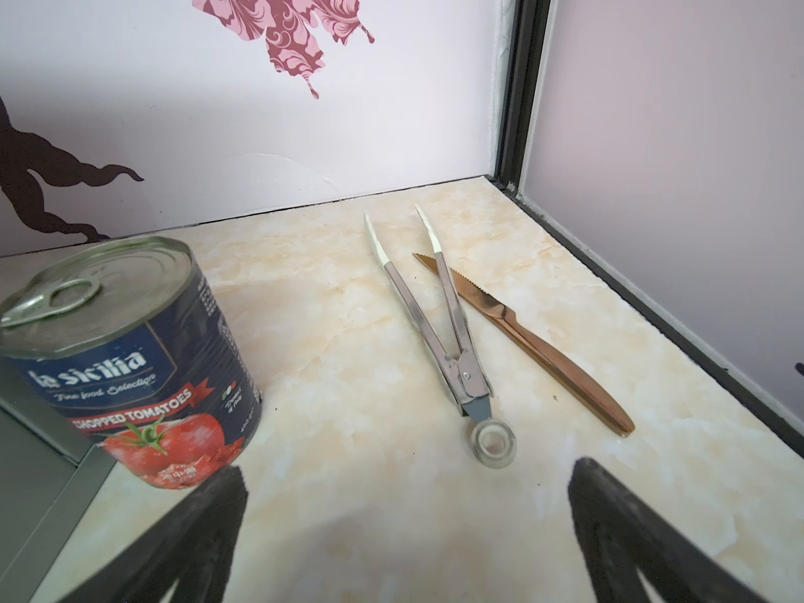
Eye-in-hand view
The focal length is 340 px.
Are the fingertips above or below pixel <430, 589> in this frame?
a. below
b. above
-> b
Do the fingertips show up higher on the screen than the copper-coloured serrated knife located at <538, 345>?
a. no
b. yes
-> a
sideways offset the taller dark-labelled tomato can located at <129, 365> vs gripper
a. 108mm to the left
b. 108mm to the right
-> a
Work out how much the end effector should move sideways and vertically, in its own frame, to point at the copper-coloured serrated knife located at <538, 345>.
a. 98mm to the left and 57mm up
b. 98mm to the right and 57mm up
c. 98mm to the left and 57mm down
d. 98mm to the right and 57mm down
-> d
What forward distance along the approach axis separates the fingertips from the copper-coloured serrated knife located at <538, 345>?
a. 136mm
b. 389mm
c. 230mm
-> a
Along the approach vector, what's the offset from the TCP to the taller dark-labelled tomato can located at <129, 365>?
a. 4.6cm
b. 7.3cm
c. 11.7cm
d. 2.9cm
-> a
